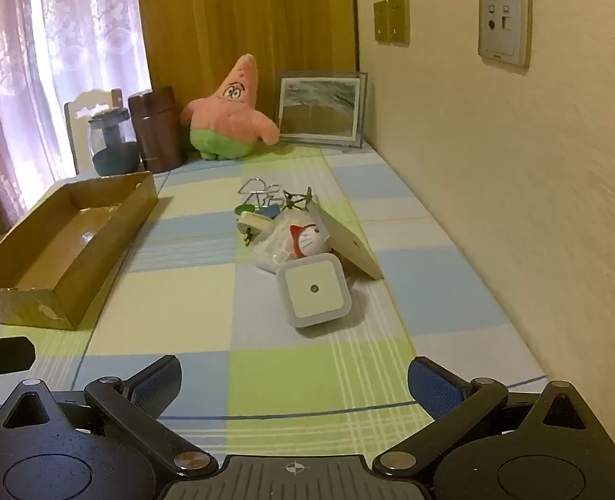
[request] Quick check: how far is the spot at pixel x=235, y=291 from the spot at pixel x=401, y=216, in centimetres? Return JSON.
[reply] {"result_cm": 27.3}
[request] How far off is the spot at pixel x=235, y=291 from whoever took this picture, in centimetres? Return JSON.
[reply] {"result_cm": 39.8}
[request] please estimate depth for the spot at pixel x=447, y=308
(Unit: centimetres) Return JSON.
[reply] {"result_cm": 35.5}
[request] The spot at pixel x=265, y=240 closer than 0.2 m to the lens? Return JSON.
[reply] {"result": false}
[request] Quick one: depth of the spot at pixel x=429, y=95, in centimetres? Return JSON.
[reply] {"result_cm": 46.6}
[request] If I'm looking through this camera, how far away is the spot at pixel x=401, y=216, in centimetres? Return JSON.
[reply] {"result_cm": 51.8}
